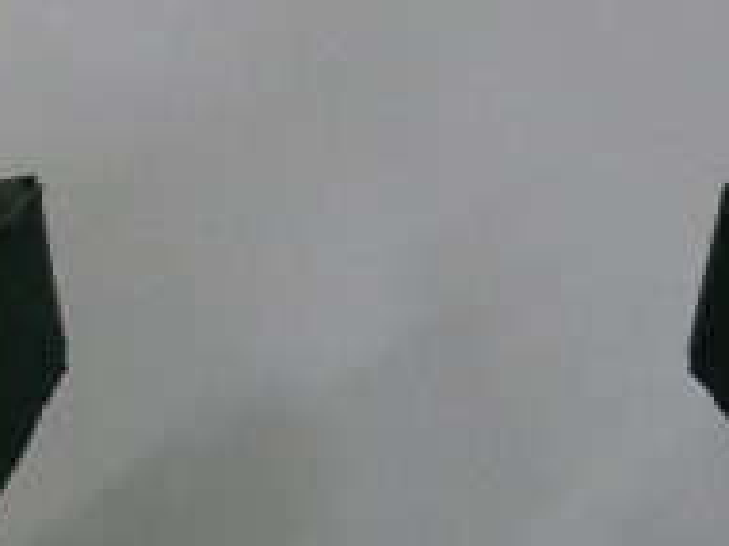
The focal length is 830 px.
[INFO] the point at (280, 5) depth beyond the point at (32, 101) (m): 0.03
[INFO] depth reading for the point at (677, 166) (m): 0.18
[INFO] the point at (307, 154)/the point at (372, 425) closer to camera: point at (372, 425)
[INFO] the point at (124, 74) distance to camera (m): 0.17
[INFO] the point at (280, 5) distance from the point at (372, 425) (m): 0.10
